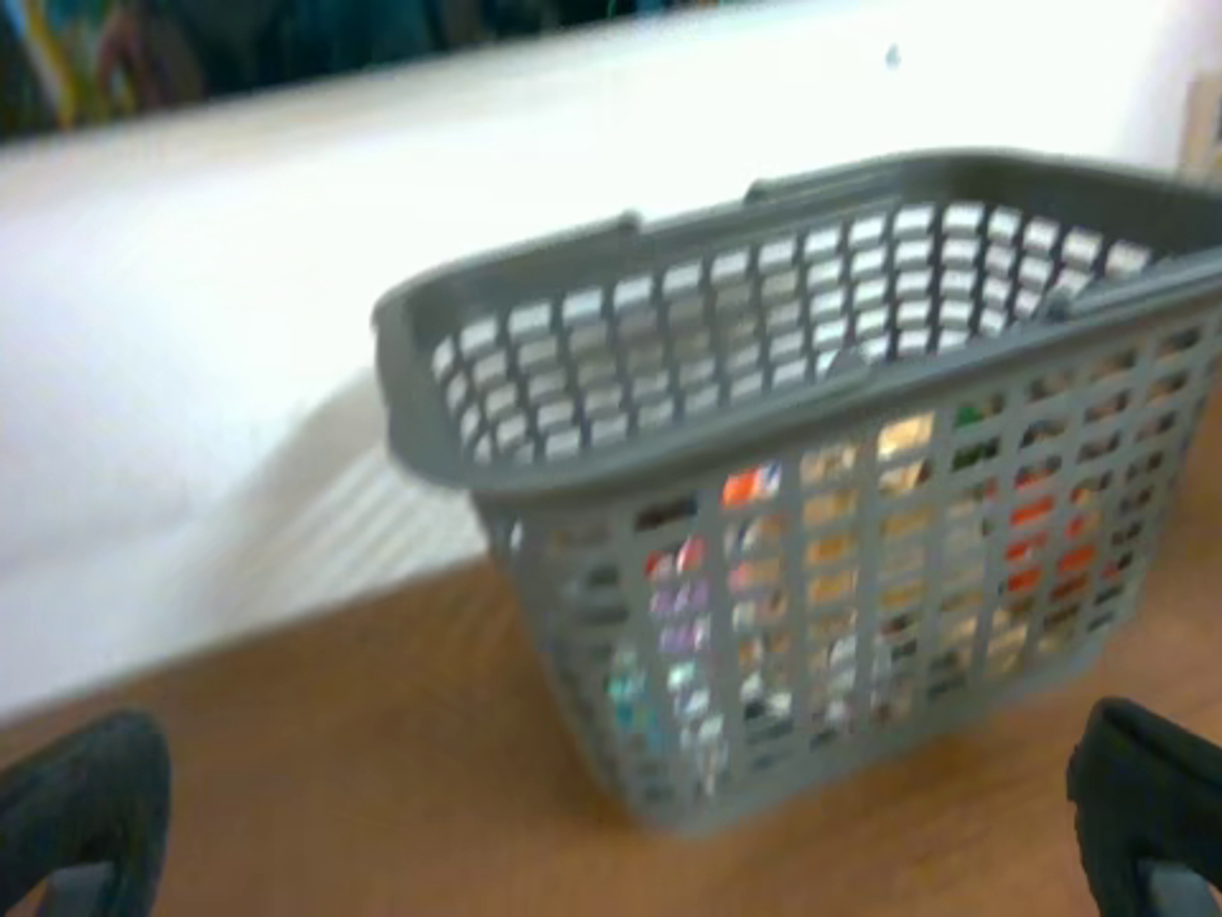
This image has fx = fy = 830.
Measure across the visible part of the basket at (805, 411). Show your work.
Physical span ~ 37.1 cm
Edge pixels: (810, 175), (958, 721)
Apparent span = sqrt((958 - 810)**2 + (721 - 175)**2) = 566 px
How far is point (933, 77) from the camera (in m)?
0.705
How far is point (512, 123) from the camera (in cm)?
60.1
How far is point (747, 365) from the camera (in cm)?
61.8
